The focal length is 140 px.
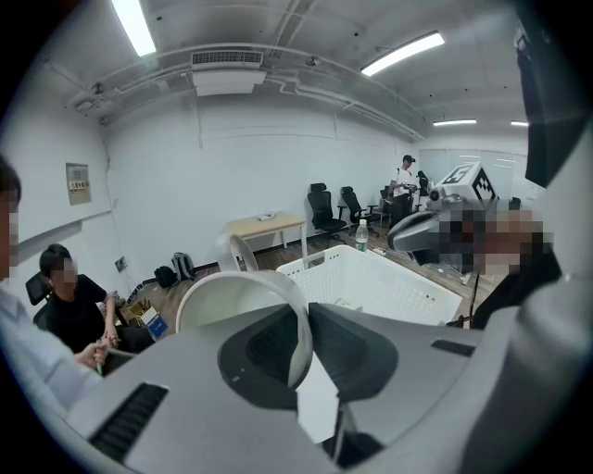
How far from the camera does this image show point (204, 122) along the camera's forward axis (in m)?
1.596

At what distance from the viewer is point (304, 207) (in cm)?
276.0

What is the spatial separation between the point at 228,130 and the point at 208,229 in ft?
5.459

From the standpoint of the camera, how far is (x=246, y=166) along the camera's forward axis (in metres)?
2.102

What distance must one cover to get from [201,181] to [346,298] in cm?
247.0

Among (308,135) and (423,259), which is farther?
(308,135)

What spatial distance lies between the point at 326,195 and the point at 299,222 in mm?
1302

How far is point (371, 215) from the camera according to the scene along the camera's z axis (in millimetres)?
2784

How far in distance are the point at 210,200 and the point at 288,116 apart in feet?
6.713

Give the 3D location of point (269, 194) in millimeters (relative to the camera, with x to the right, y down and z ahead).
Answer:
(-544, -737, 2404)

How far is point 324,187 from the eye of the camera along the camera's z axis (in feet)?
8.874

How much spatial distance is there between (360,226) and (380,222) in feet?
10.598

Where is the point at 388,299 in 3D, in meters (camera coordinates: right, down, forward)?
(0.250, 0.179, 0.337)

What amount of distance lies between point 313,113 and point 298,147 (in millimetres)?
851

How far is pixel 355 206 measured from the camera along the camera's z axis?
2916mm

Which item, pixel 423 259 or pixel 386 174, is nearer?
pixel 423 259

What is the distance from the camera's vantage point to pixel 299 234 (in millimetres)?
2871

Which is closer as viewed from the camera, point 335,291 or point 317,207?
point 335,291

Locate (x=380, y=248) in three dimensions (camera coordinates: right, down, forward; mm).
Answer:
(1476, 228, 2359)

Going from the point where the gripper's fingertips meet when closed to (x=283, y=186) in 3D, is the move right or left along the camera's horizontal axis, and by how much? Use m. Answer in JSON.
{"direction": "left", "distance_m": 0.313}

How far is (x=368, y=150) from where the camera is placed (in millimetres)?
3020

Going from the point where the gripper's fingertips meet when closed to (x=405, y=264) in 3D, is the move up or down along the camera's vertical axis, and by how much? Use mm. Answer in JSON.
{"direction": "down", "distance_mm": 385}

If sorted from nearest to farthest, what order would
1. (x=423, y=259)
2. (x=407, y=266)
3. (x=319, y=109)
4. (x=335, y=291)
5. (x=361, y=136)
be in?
(x=423, y=259) < (x=335, y=291) < (x=407, y=266) < (x=319, y=109) < (x=361, y=136)

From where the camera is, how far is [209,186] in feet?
6.395

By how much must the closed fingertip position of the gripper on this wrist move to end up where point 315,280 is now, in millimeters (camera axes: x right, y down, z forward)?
(42, 91, 326)

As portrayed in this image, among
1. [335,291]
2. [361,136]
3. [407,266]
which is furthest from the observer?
[361,136]

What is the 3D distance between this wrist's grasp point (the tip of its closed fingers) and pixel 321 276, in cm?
34.9
